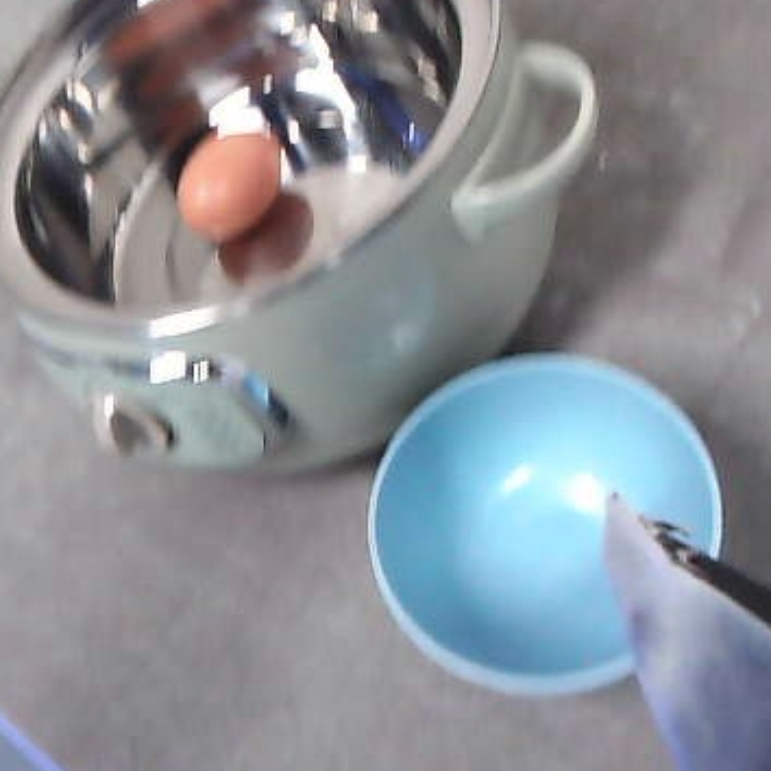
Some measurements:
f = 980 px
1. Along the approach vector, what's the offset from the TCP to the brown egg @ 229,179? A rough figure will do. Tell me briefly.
The gripper's remaining advance to be level with the brown egg @ 229,179 is 0.33 m.
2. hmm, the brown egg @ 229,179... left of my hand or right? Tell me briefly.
To grasp the brown egg @ 229,179, the jaws have to slide left.
